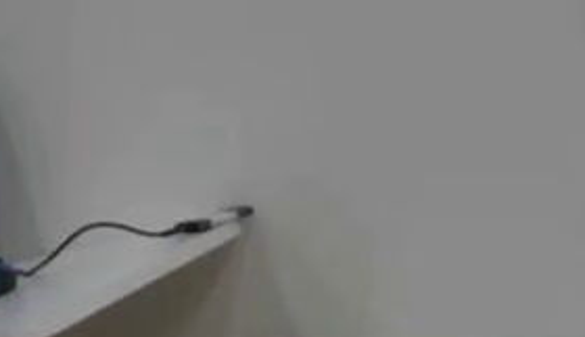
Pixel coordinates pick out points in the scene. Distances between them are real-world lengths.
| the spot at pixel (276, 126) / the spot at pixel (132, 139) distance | 7in |
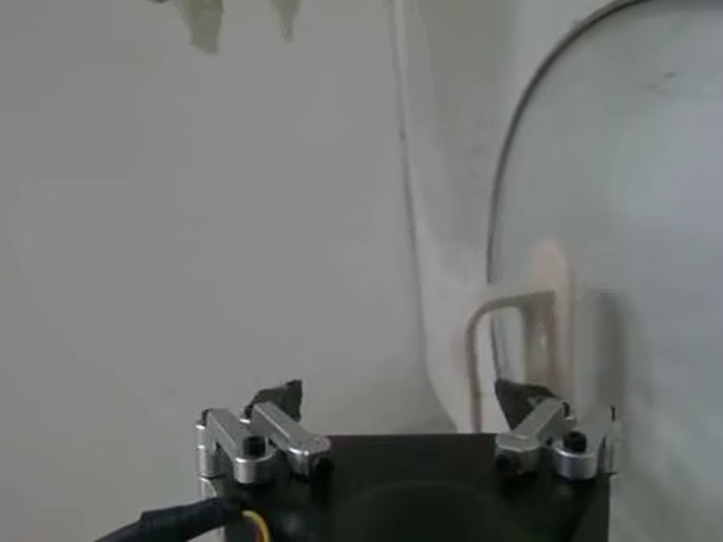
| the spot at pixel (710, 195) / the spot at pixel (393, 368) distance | 21in |
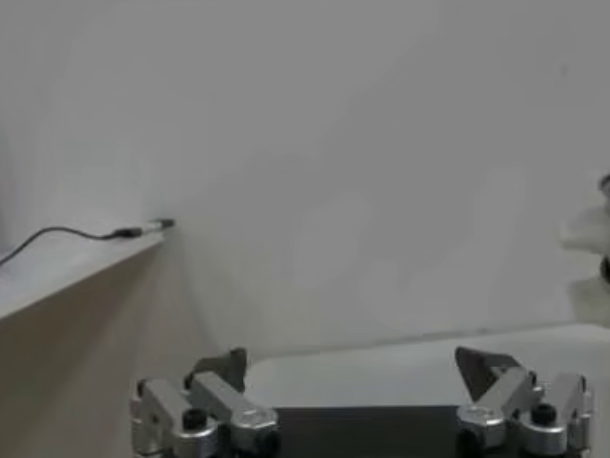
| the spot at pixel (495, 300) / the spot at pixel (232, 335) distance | 15in |
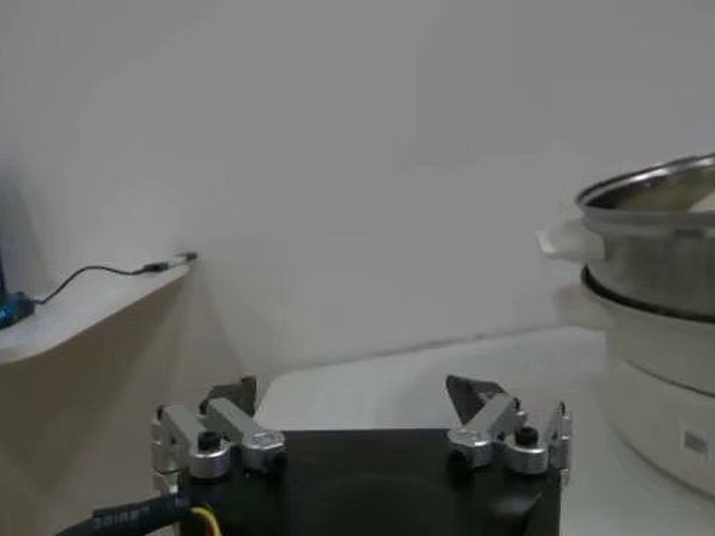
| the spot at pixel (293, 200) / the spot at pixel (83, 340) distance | 18in |
